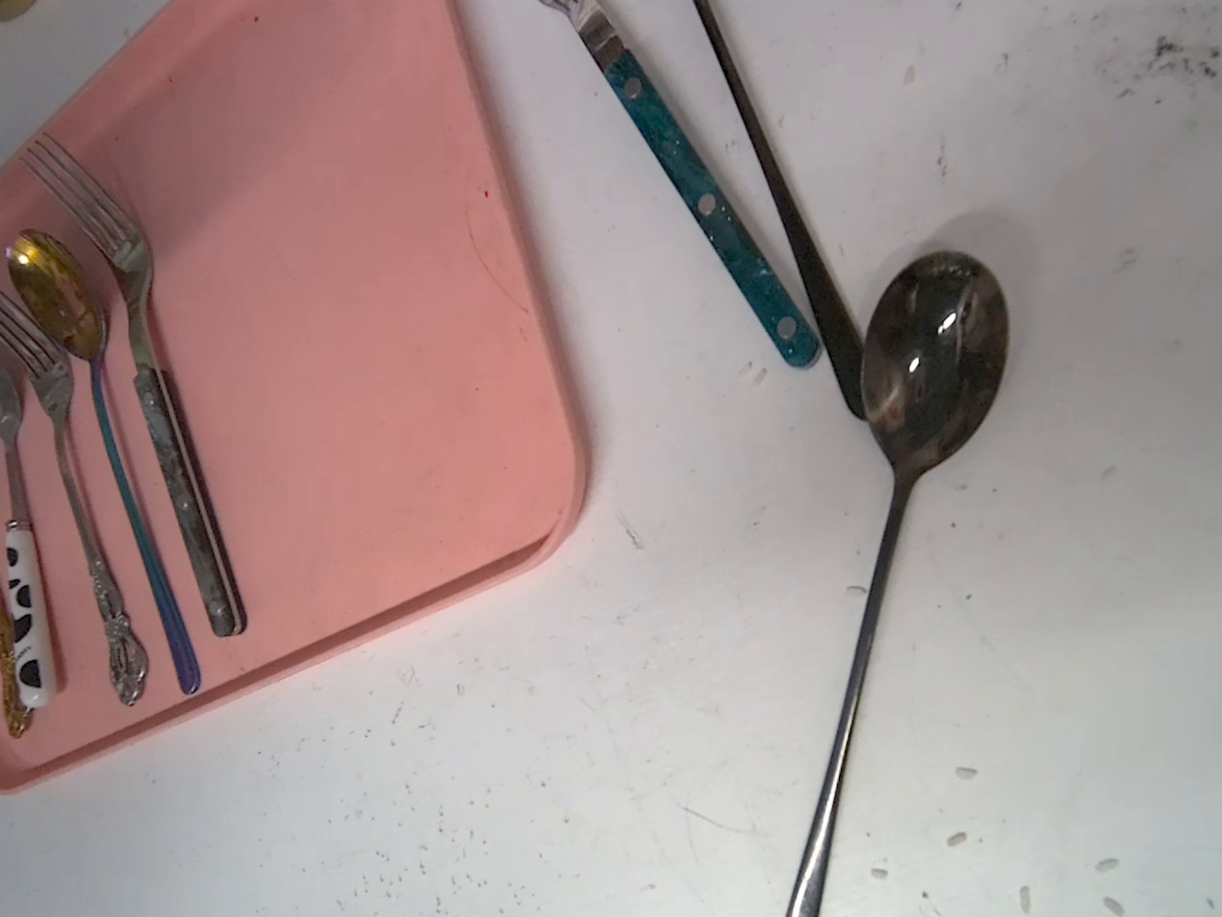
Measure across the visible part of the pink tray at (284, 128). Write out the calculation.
Actual span: about 27.4 cm
Opposite edges: (115, 57), (298, 668)
Span in pixels = sqrt((298 - 115)^2 + (668 - 57)^2) = 638 px
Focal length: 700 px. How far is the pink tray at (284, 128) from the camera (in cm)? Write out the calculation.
Distance = focal length * actual span / span in pixels = 700 * 27.4 / 638 = 30.1 cm
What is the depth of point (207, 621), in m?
0.313
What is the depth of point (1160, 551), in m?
0.188
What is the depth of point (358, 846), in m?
0.286
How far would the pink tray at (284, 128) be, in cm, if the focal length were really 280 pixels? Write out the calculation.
Distance = focal length * actual span / span in pixels = 280 * 27.4 / 638 = 12.0 cm
